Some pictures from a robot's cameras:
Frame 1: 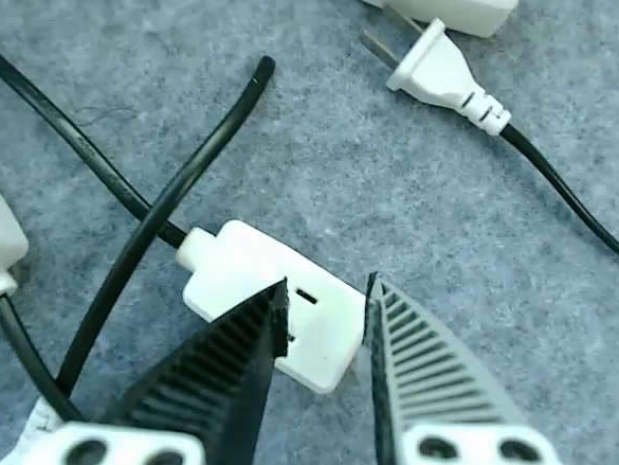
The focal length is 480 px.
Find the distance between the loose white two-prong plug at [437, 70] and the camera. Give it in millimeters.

Roughly 156 millimetres

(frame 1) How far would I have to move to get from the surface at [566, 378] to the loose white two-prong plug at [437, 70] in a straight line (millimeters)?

Roughly 111 millimetres

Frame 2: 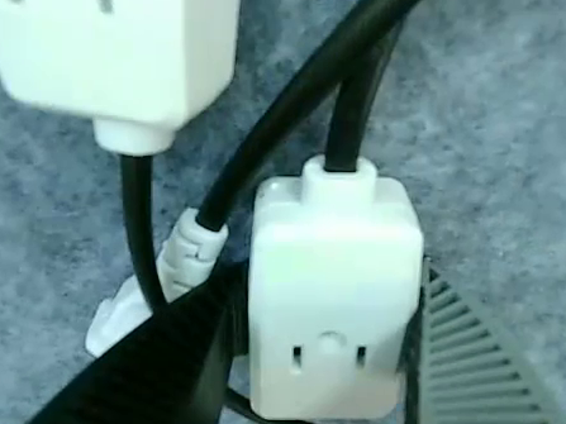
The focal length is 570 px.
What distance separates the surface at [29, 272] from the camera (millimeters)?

Roughly 116 millimetres

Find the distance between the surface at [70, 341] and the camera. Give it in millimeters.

Roughly 130 millimetres

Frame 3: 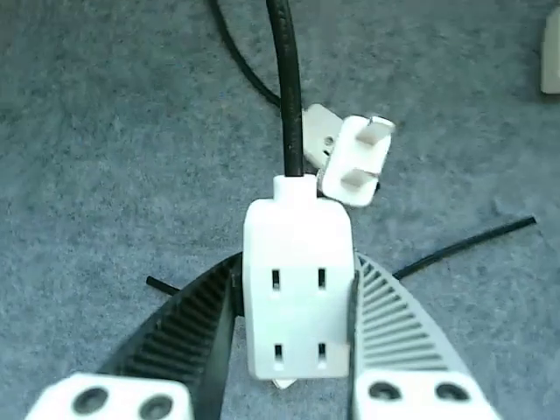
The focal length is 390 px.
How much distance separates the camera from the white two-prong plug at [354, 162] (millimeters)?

Roughly 204 millimetres

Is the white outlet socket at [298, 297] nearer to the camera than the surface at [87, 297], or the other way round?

The white outlet socket at [298, 297]

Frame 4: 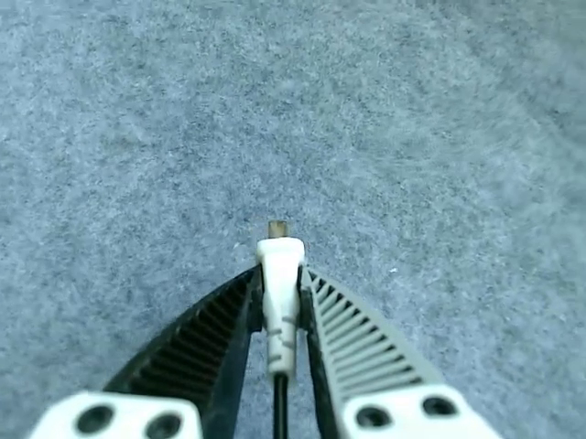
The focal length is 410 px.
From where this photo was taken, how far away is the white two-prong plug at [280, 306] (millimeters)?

Roughly 119 millimetres

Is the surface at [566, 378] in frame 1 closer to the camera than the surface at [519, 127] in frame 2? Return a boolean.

False

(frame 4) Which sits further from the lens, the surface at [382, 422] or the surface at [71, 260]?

The surface at [71, 260]

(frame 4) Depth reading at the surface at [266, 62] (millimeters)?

Roughly 205 millimetres

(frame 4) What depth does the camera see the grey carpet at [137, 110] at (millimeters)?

Roughly 198 millimetres

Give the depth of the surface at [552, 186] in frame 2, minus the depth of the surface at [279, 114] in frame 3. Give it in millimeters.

-160 millimetres

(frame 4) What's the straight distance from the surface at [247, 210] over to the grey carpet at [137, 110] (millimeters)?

Roughly 74 millimetres

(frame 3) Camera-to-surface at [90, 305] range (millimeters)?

Roughly 273 millimetres

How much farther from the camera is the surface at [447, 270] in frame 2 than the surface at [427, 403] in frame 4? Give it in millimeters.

39 millimetres

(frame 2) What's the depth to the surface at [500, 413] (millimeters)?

Roughly 85 millimetres

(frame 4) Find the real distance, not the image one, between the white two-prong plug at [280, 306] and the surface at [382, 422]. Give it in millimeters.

Roughly 52 millimetres

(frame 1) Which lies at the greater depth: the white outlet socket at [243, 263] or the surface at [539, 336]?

The surface at [539, 336]

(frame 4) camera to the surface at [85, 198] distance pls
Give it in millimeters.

Roughly 185 millimetres

